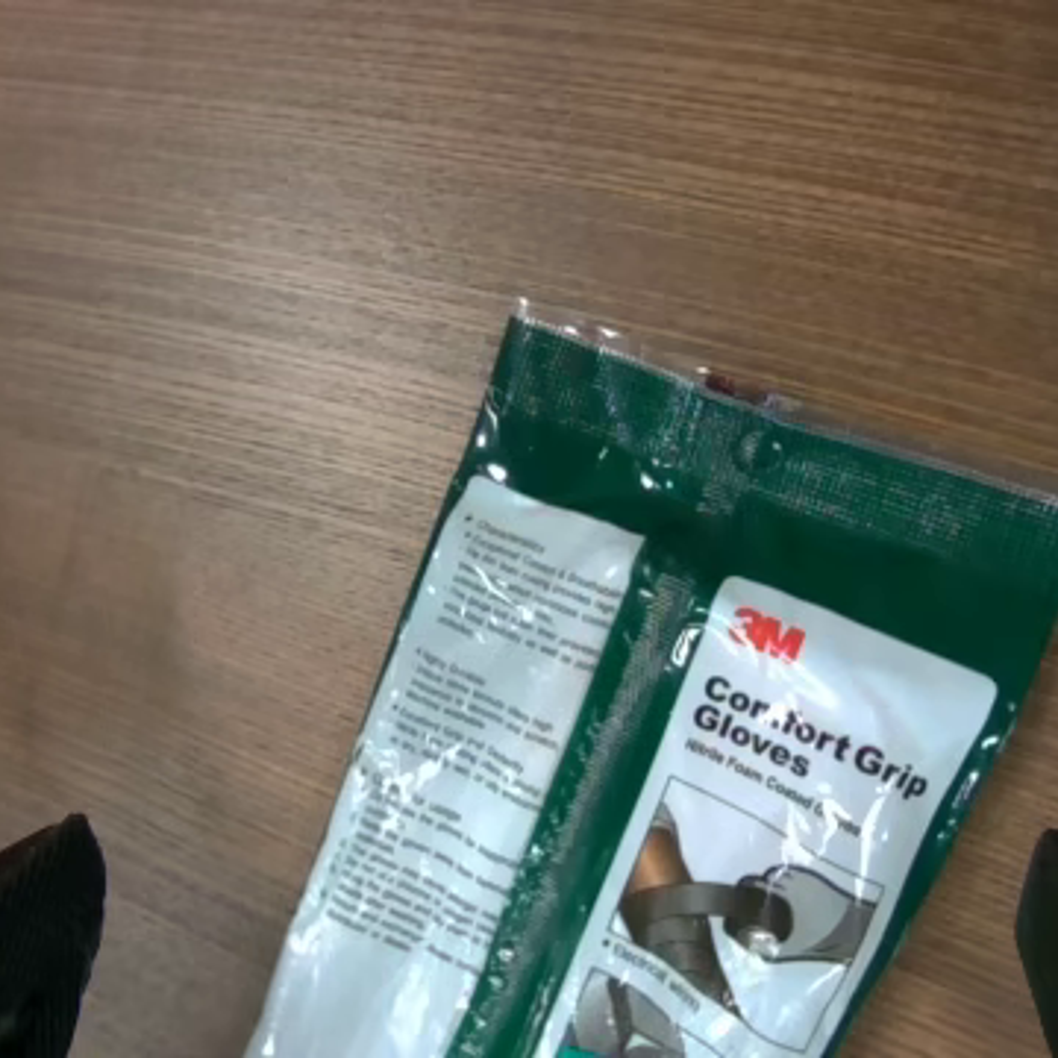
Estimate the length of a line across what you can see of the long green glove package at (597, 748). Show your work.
True span: about 13.3 cm
Edge pixels: (384, 672), (935, 869)
Span in the image = sqrt((935 - 384)^2 + (869 - 672)^2) = 585 px
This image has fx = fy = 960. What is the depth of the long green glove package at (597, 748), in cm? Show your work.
Distance = focal length * true span / span in the image = 960 * 13.3 / 585 = 21.8 cm
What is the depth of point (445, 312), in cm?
25.2
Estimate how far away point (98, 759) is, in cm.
27.7
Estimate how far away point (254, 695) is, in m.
0.263
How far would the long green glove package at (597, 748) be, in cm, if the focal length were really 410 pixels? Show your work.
Distance = focal length * true span / span in the image = 410 * 13.3 / 585 = 9.3 cm
